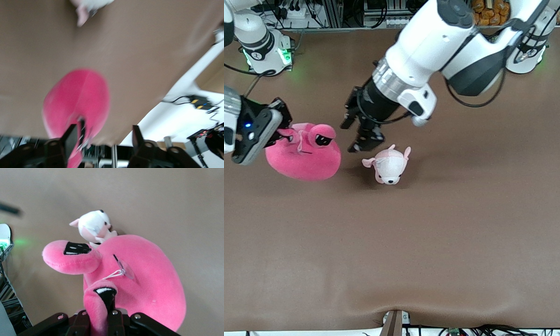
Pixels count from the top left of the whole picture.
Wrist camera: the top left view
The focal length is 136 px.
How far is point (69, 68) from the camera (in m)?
0.59
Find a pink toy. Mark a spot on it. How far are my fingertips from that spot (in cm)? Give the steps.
Where the fingertips would meet: at (104, 136), depth: about 16.4 cm
Pink toy: at (78, 101), depth: about 21.9 cm
Forward = object depth - fingertip depth = 21.9 - 16.4 = 5.5 cm
Right of the fingertips: about -4.5 cm
Down from the fingertips: about -3.6 cm
Straight-line distance = sqrt(forward^2 + right^2 + down^2) = sqrt(5.5^2 + (-4.5)^2 + (-3.6)^2) = 8.0 cm
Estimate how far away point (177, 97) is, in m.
0.78
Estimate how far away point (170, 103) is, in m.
0.82
